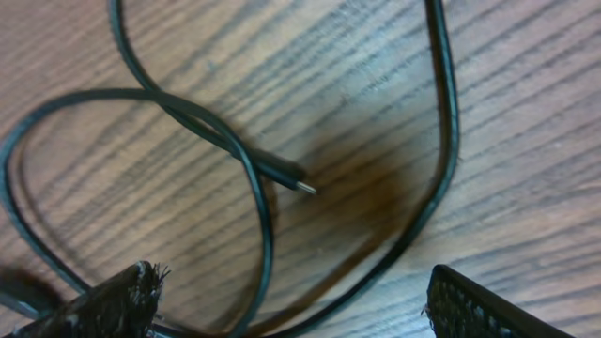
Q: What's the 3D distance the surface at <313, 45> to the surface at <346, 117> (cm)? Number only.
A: 3.1
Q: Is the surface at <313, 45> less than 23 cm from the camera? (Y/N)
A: Y
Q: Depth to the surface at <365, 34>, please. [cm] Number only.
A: 11.5
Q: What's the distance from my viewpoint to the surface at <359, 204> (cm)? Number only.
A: 12.1
